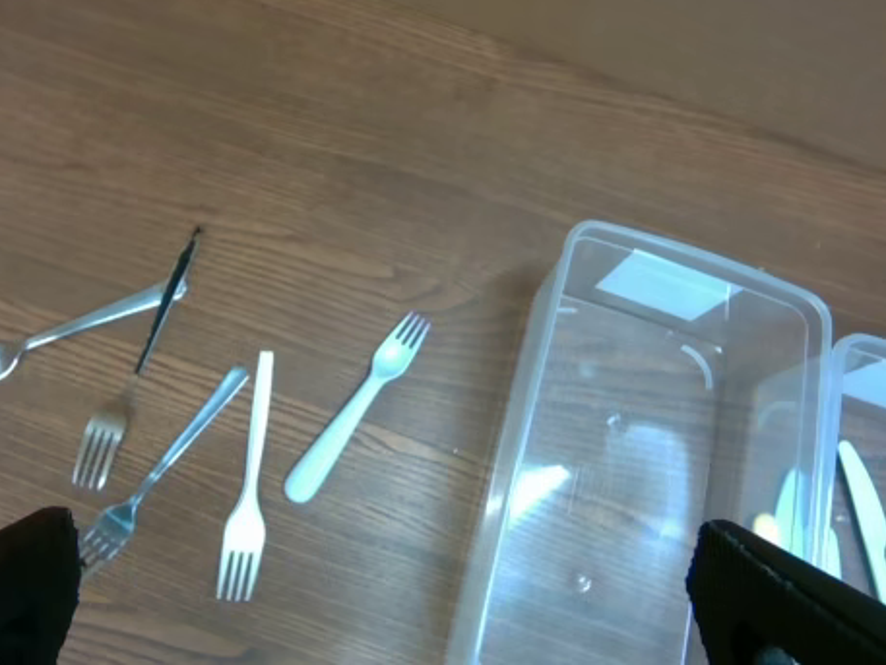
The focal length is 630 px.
[request] The gripper is over the metal fork at (x=111, y=419) and must go to the white handle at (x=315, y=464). Which way across the image should it move, left or right?
[reply] right
[request] Starting a slow downward pan at the top of the picture, which would a viewer see before the other: the metal fork at (x=111, y=419) or the white plastic fork at (x=245, y=522)?
[reply] the metal fork
[request] Panning a tight window horizontally from the white handle toward the metal fork at (x=111, y=419): is that a pan to the right or left?
[reply] left
